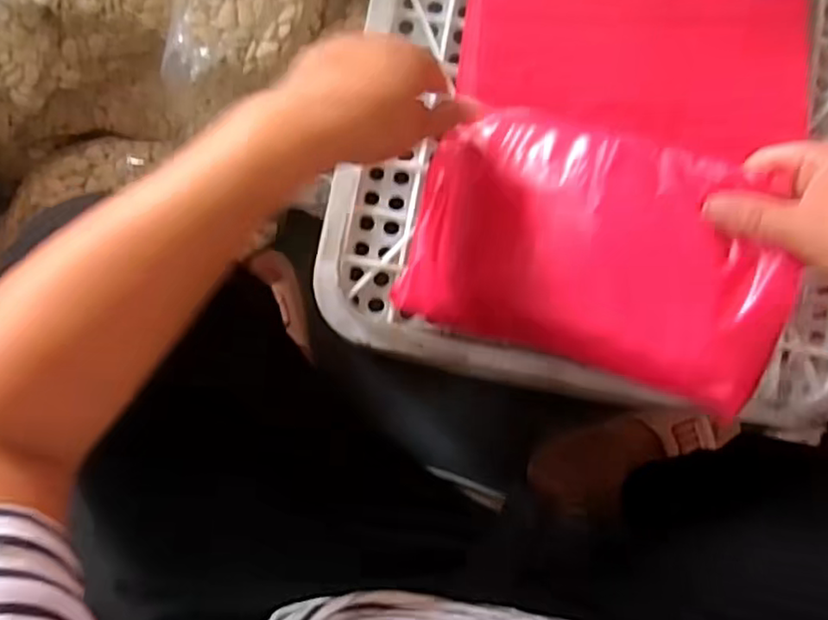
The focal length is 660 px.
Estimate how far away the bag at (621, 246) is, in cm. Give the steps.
Edge pixels: (423, 186), (796, 306)
Real size: about 24.5 cm
Apparent size = sqrt((796 - 423)^2 + (306 - 186)^2) = 392 px
Depth = focal length * real size / apparent size = 660 * 24.5 / 392 = 41.2 cm
